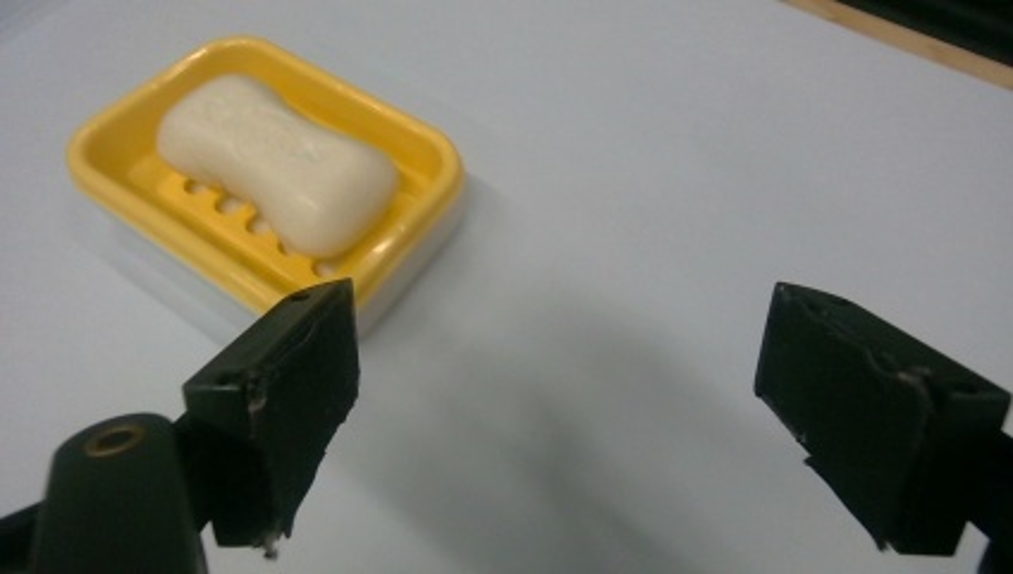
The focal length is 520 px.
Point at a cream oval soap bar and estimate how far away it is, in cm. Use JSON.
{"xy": [314, 178], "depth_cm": 18.0}
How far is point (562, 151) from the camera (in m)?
0.25
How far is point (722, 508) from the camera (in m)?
0.18
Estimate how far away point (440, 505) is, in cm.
17.1
